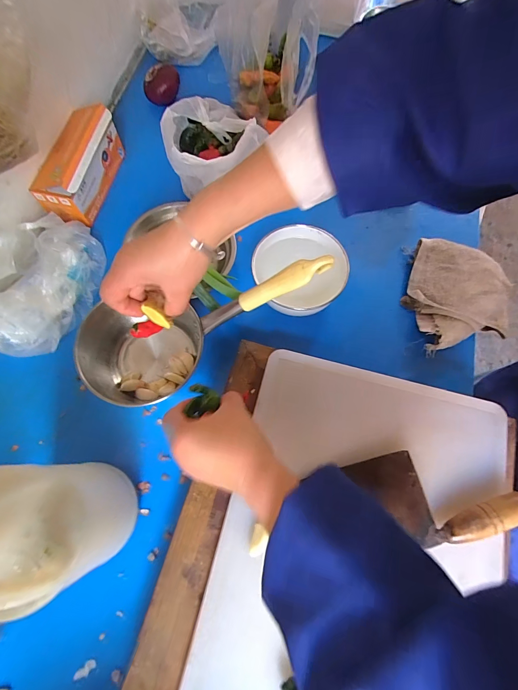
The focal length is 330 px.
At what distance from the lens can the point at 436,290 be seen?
0.508 meters

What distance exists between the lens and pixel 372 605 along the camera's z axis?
0.192 meters

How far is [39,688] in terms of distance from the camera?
374mm

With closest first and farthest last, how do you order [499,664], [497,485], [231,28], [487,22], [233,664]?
[499,664] → [487,22] → [233,664] → [497,485] → [231,28]

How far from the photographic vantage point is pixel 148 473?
1.484 feet

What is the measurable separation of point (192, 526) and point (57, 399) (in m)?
0.271

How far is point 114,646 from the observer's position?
15.21 inches

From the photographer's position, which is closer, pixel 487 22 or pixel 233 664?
pixel 487 22

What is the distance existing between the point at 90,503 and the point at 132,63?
83.9 cm

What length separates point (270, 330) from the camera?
1.678 ft

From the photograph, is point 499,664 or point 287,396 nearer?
point 499,664

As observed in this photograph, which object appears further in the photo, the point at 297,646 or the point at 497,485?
the point at 497,485

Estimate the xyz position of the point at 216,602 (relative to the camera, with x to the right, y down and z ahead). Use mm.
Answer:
(-46, 281, 357)

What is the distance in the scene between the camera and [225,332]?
49.2cm

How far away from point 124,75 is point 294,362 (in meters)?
0.695

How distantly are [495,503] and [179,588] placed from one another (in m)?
0.366

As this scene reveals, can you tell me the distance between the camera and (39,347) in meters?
0.483

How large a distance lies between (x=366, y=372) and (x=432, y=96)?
0.304 metres

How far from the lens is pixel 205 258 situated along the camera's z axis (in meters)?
0.317

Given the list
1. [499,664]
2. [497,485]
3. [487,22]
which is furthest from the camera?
[497,485]

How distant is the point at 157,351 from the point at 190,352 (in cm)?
5.0

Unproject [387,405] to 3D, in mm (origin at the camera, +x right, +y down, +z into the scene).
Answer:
(167, 78, 424)

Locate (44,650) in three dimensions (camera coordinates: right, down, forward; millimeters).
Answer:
(-254, 361, 388)
